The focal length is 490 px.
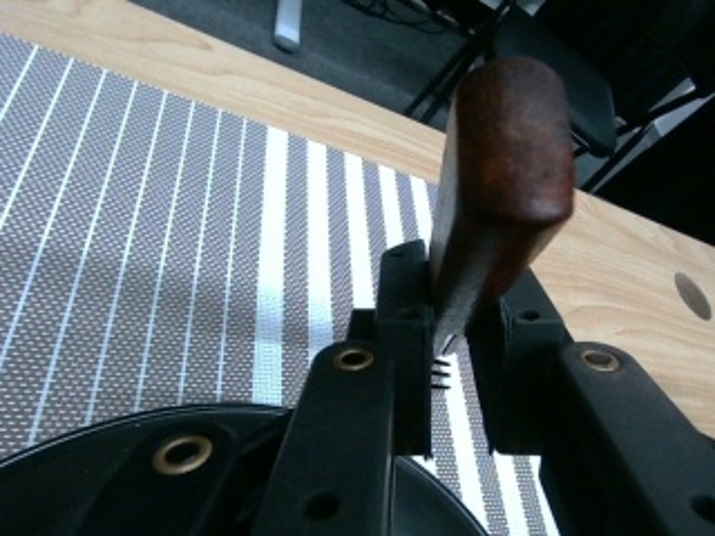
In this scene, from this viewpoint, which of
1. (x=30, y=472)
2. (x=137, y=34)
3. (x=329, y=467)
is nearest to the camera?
(x=329, y=467)

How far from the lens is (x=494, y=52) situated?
952 mm

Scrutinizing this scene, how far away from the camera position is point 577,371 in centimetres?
6.7

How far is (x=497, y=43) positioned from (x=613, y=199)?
73.5cm

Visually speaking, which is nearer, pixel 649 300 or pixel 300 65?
pixel 649 300

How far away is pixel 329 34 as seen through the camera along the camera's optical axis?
1512mm

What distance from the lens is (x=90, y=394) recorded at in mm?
160

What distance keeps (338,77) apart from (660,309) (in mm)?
1228

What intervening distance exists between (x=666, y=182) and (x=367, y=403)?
155.7cm

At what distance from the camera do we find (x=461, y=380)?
232 millimetres

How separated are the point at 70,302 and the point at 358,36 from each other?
161.2 cm

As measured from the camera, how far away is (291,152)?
0.26 metres

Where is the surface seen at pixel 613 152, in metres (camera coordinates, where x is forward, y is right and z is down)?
(1.021, 0.566, -0.255)

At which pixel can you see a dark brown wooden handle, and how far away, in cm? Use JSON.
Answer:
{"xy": [503, 157], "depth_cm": 4.9}

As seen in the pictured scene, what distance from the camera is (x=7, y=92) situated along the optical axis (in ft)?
0.66

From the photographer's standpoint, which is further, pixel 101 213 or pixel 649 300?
pixel 649 300

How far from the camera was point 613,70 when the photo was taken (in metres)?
1.29

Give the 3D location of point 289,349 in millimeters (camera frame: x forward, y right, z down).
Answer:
(199, -27, 33)
